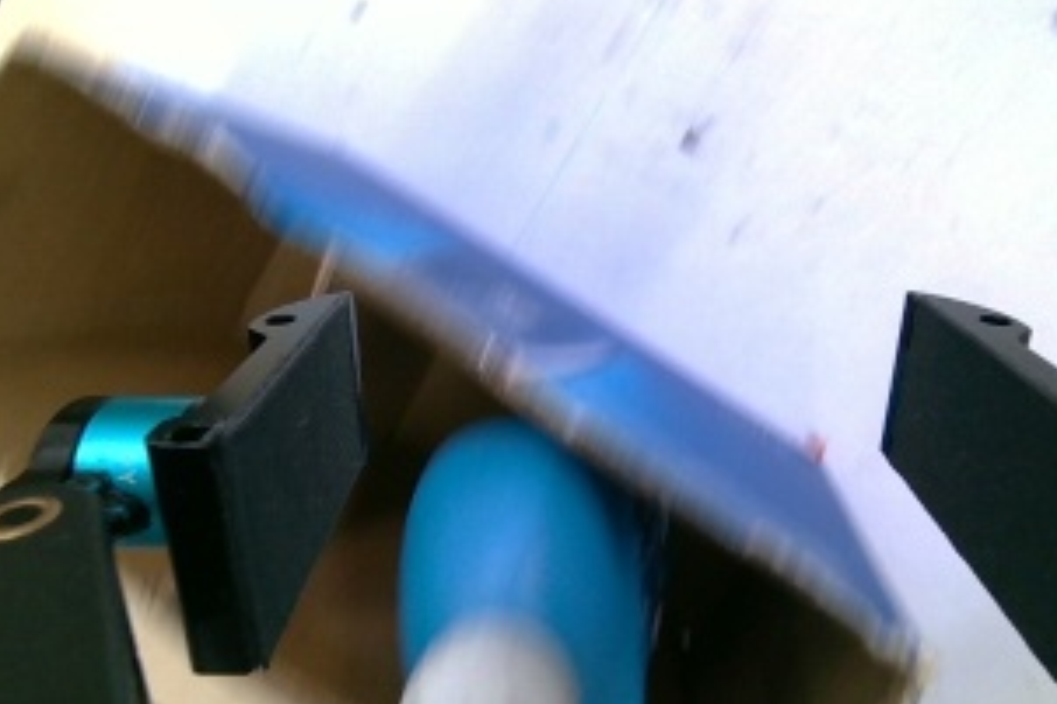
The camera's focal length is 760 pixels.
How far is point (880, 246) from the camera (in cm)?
30.1
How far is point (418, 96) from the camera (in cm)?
32.7
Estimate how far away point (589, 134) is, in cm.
31.7
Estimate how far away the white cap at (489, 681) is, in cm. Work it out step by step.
Real size: about 3.2 cm
Edges: (407, 681), (575, 681)
Size in the image = 575 - 407 = 168 px
Depth = focal length * real size / size in the image = 760 * 3.2 / 168 = 14.5 cm
